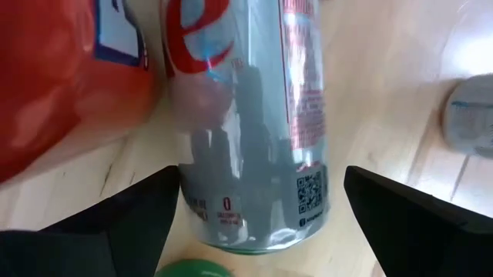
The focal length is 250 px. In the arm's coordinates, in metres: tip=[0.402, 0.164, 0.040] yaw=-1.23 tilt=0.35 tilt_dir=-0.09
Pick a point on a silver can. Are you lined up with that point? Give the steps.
Silver can: at (254, 131)
Spot straight below the gripper: (269, 179)
Error right in the picture: about -0.012 m
Error up in the picture: about 0.021 m
Picture right, in the arm's axes = (cos(yaw), sin(yaw)) = (cos(-1.23), sin(-1.23)) = (0.334, -0.942)
Picture up, in the arm's axes = (-sin(yaw), cos(yaw)) = (0.942, 0.334)
Move = error right * picture right + error up * picture up = -0.012 * (0.334, -0.942) + 0.021 * (0.942, 0.334) = (0.016, 0.018) m
Target = tip + move = (0.402, 0.164) + (0.016, 0.018) = (0.418, 0.182) m
Length of the move = sqrt(0.016^2 + 0.018^2) = 0.024 m
Lined up (within 0.02 m)? 0.024 >= 0.02, so no
